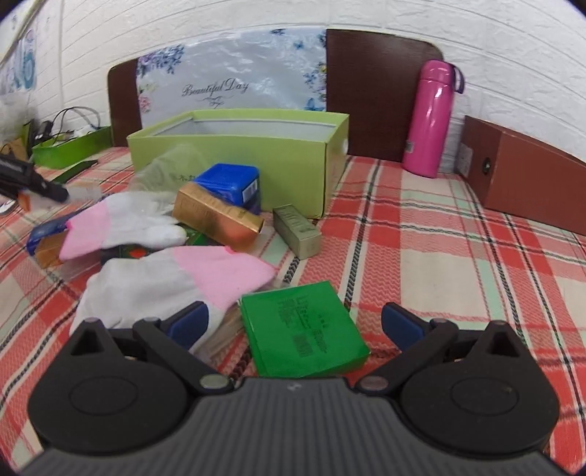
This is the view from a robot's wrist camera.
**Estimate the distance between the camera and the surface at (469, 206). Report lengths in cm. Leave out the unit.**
31.4

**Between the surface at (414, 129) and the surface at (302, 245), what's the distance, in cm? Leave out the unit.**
29.9

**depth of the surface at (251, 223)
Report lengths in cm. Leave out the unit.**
23.4

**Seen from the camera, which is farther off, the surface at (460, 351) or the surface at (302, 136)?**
surface at (302, 136)

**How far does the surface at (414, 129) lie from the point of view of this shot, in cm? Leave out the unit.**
38.3

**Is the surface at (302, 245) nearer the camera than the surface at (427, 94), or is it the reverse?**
surface at (302, 245)

